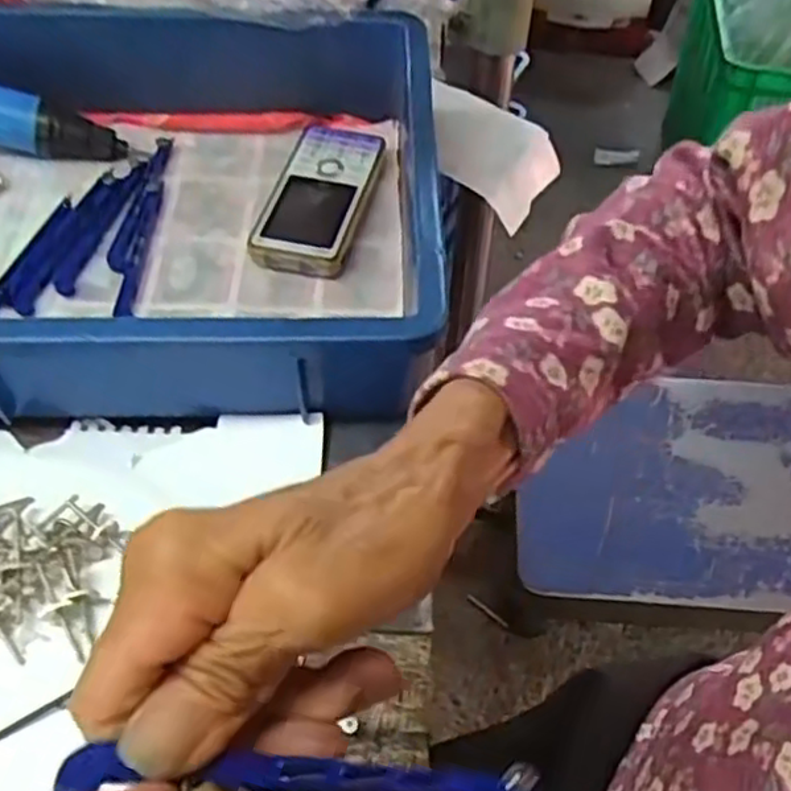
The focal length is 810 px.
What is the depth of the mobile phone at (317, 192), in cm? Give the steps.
Opposite edges: (346, 128), (288, 272)
Real size across the view ≈ 9.7 cm
Size in the image = √((346 - 288)² + (272 - 128)²) = 155 px
Distance = focal length · real size / size in the image = 810 · 9.7 / 155 = 50.7 cm
